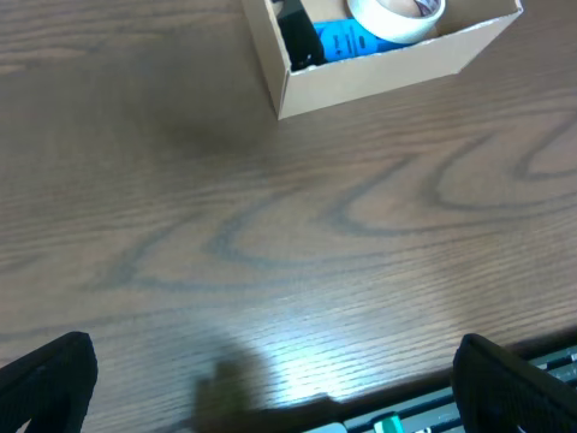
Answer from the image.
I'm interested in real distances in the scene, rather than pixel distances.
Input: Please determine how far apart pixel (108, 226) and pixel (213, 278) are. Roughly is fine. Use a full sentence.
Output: As the crow flies, pixel (108, 226) to pixel (213, 278) is 106mm.
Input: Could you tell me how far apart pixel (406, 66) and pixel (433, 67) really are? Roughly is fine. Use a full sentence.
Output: The real-world distance between pixel (406, 66) and pixel (433, 67) is approximately 44mm.
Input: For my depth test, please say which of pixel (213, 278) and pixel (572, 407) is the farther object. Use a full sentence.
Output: Ranking pixel (213, 278) and pixel (572, 407) by depth, the farther comes out as pixel (213, 278).
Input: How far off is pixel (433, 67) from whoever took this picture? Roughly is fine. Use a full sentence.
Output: The distance between the lens and pixel (433, 67) is 359mm.
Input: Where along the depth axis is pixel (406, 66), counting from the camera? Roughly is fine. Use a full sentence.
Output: In this image, the depth of pixel (406, 66) is roughly 331mm.
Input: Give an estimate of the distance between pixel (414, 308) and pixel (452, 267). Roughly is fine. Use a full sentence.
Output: The Euclidean distance from pixel (414, 308) to pixel (452, 267) measures 53mm.
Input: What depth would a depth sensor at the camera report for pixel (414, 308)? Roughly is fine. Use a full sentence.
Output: Relative to the camera, pixel (414, 308) sits at a depth of 361mm.
